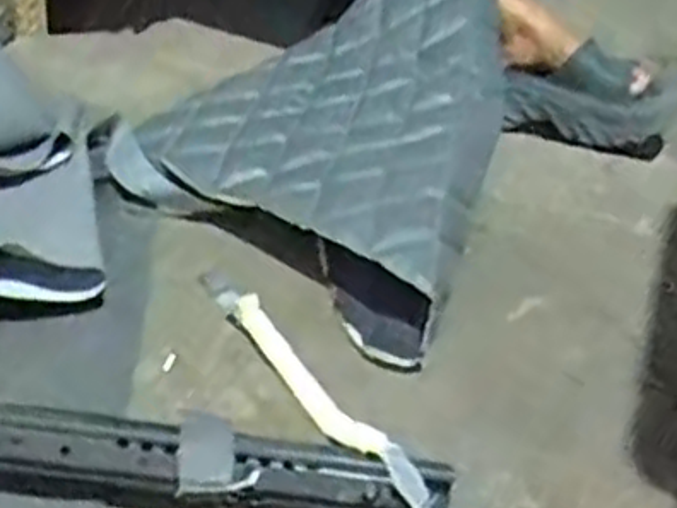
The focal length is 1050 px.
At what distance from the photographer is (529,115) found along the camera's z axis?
1.164 metres

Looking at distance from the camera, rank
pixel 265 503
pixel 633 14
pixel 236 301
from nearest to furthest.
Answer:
pixel 265 503 → pixel 236 301 → pixel 633 14

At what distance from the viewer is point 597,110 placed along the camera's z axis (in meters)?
1.135

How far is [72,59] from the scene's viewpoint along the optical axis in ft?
3.936

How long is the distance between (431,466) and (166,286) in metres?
0.261

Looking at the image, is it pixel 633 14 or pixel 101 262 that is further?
pixel 633 14

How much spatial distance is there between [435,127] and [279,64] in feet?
0.624

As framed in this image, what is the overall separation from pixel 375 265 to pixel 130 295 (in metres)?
0.189

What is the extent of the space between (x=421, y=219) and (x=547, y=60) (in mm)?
429

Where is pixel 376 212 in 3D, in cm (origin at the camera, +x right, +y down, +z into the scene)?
(3.0, -3.2, 81.6)

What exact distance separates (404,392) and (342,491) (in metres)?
0.116

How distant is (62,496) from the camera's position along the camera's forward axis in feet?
2.167

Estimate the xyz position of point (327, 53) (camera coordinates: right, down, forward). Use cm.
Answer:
(-1.1, -20.0, 104.7)

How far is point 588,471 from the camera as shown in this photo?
2.278ft

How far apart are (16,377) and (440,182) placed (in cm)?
36.6

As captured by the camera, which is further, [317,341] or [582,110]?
[582,110]

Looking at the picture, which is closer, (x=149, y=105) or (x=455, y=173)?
(x=455, y=173)

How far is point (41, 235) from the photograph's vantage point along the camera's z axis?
2.631 feet

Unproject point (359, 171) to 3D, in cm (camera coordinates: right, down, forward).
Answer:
(1.7, -6.7, 85.9)

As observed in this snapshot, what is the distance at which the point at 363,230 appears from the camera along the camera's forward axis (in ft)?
2.624

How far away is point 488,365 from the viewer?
2.516ft

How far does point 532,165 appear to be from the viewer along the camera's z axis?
92.7 cm

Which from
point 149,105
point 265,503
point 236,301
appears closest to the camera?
point 265,503
